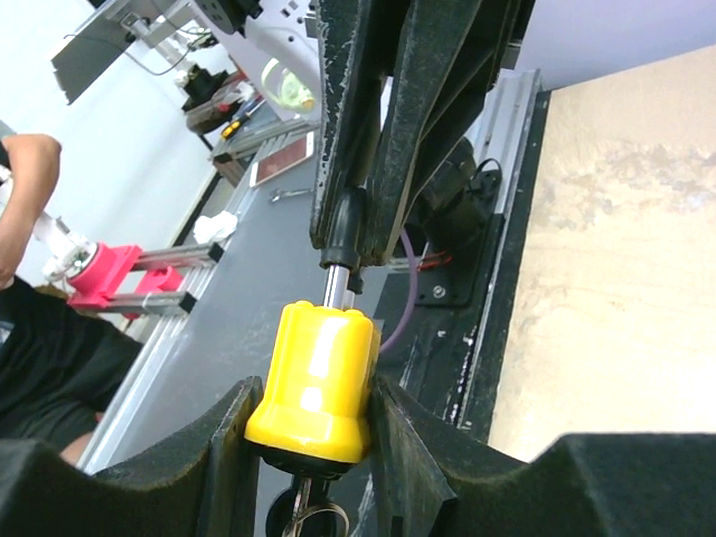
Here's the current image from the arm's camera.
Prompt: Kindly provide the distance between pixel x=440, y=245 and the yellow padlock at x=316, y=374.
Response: 0.470 meters

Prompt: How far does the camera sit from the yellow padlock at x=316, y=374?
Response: 0.113 meters

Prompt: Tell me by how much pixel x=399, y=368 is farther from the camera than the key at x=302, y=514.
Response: 0.406 meters

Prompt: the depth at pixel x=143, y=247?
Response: 2.739 meters

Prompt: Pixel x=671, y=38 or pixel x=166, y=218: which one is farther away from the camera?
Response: pixel x=166, y=218

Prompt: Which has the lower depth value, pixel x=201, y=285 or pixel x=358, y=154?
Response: pixel x=358, y=154

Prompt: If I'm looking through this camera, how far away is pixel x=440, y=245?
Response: 0.569 meters

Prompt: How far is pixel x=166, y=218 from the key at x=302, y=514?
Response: 2.994 meters

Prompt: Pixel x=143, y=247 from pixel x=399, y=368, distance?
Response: 2.579 meters

